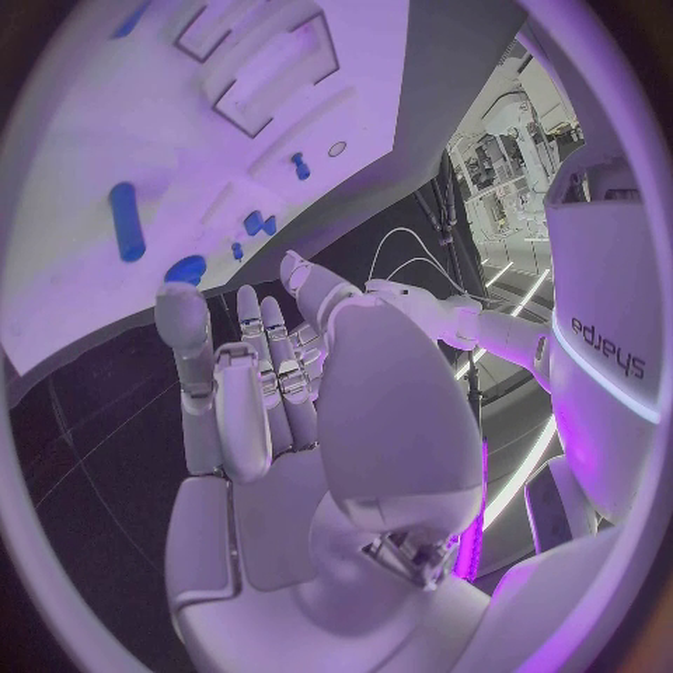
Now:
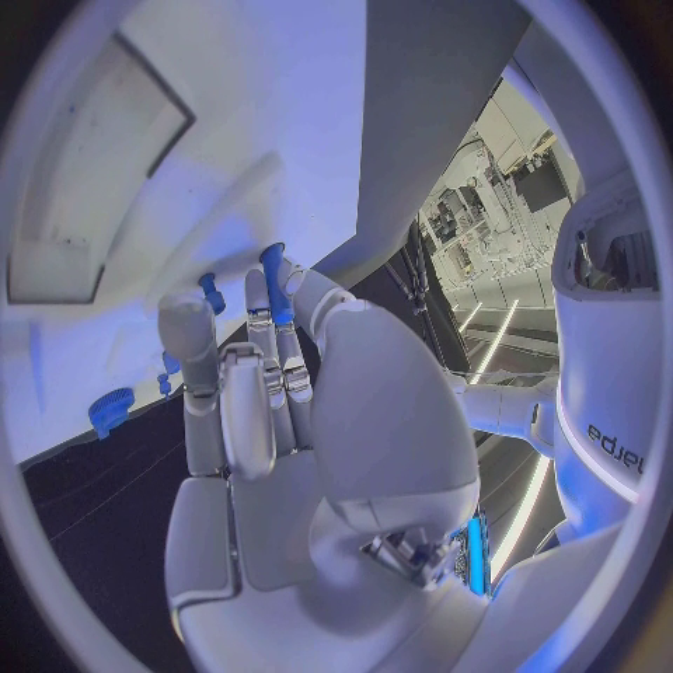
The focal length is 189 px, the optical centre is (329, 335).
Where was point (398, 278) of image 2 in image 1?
[427, 208]
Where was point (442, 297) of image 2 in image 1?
[470, 239]
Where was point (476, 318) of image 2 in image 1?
[504, 278]
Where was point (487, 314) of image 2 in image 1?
[516, 276]
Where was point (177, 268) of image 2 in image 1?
[283, 143]
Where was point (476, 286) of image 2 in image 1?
[508, 244]
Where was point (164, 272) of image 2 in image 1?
[276, 144]
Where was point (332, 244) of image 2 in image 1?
[374, 155]
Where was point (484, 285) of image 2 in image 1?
[517, 244]
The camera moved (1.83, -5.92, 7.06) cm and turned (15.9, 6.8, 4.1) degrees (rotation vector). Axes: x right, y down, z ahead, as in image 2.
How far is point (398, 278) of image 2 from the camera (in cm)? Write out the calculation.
In image 1: (427, 208)
Lens distortion: too large to triangulate
Estimated depth: about 65.5 cm
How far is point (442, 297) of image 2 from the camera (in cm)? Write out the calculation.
In image 1: (470, 239)
Lens distortion: too large to triangulate
Estimated depth: about 139.0 cm
